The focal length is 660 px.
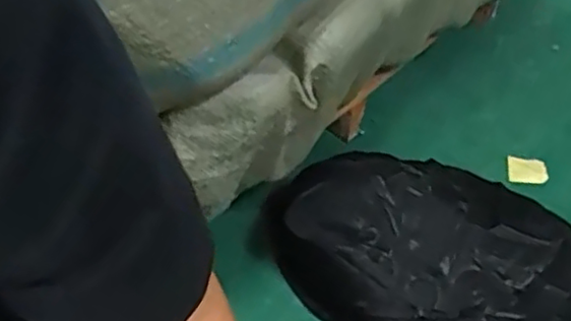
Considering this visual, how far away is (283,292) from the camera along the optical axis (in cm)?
101.2

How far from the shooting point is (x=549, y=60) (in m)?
1.379

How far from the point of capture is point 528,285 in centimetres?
91.7

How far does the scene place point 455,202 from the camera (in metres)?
0.996

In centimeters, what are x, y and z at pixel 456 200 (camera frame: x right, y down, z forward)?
(26.5, 6.2, 99.7)

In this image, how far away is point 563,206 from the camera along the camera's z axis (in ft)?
3.589

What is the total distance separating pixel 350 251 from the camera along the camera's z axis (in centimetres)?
91.3

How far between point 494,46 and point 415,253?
632 mm

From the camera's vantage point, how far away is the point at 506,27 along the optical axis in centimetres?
140.0

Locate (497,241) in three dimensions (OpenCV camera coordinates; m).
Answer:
(0.321, 0.121, 0.965)

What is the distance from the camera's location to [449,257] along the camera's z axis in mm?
952

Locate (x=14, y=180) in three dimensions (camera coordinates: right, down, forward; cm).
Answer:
(-8.7, 0.7, 23.0)

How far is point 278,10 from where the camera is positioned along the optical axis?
0.749 meters
